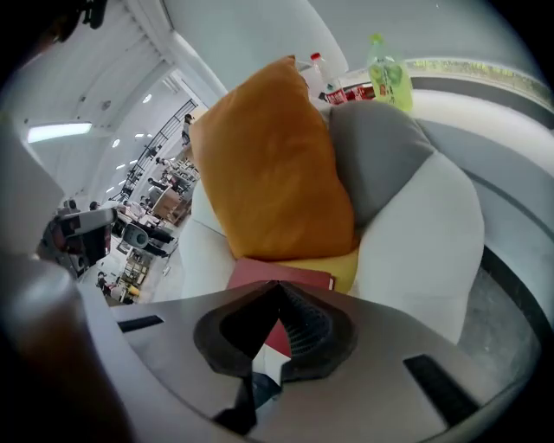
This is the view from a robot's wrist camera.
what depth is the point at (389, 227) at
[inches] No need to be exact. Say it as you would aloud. Eight inches.
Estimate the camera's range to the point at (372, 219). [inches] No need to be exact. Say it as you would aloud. Eleven inches.
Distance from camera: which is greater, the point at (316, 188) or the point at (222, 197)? The point at (222, 197).
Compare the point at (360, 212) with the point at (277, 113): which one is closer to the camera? The point at (277, 113).
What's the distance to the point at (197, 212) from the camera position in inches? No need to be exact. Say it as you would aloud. Nineteen inches.
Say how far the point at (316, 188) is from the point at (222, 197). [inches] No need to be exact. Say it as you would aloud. Ten inches.
